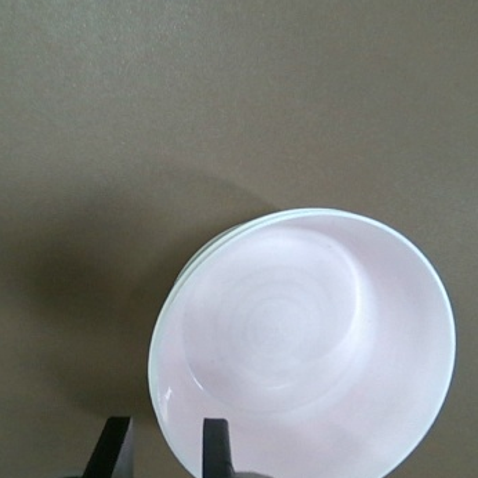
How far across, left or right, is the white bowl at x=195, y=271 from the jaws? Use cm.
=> 0.8 right
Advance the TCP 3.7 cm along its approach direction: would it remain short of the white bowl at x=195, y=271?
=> yes
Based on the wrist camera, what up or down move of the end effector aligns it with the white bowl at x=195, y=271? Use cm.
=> 4.9 up
